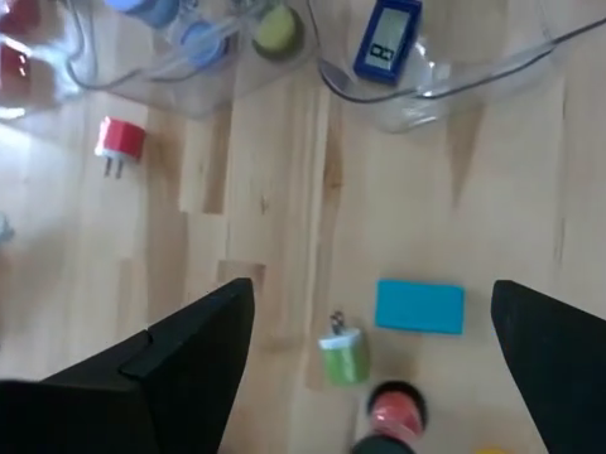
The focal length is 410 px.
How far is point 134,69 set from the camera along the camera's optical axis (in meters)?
0.400

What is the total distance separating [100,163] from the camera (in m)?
0.408

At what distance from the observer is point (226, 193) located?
36.5cm

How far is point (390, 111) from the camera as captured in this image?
1.063ft

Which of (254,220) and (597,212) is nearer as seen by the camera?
(597,212)

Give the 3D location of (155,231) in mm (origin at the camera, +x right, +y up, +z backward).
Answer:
(-134, -4, -386)

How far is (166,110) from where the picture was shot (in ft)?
1.271

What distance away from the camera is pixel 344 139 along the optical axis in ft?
1.100

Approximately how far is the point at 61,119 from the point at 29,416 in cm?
45.7

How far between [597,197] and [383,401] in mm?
215

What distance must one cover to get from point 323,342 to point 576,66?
0.276 m

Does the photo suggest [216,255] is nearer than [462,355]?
No

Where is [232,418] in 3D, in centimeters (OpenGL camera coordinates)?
(-6.0, -16.5, -35.4)

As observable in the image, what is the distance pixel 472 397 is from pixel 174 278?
0.881ft

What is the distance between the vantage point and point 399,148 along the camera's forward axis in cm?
32.1

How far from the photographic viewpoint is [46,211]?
0.425 metres

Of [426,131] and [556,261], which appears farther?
[426,131]
